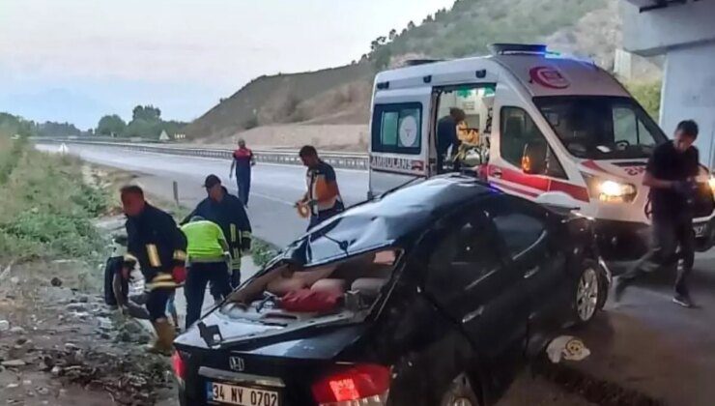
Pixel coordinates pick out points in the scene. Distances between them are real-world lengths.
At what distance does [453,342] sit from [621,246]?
4.28m

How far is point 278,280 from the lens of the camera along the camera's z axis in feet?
15.3

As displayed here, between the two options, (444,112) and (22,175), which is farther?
(22,175)

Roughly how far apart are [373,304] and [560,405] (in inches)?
78.2

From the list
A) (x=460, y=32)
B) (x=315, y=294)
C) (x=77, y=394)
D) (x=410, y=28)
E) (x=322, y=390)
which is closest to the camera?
(x=322, y=390)

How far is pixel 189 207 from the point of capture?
19047mm

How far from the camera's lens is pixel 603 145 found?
8.31 m

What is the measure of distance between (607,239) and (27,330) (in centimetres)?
587

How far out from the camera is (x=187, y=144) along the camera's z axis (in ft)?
130

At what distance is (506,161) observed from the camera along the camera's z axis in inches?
346

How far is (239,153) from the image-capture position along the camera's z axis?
1741 centimetres

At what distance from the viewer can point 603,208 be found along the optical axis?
765cm

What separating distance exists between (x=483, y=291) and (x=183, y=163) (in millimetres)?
31601

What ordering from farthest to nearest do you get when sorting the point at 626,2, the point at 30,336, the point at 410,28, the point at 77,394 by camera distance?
the point at 410,28, the point at 626,2, the point at 30,336, the point at 77,394

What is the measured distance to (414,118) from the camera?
10.5 meters

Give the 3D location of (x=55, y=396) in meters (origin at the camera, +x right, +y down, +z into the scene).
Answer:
(-2.20, 1.41, 5.73)

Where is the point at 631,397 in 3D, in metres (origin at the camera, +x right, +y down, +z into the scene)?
(1.75, 1.24, 5.03)

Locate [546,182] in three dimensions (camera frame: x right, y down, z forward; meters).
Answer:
(1.97, -0.22, 8.20)

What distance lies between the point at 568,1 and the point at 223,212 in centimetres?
3321

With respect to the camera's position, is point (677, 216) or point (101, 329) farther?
point (101, 329)

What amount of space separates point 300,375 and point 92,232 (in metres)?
13.7

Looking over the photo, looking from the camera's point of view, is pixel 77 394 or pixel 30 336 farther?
pixel 30 336

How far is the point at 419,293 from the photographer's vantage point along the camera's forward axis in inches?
156
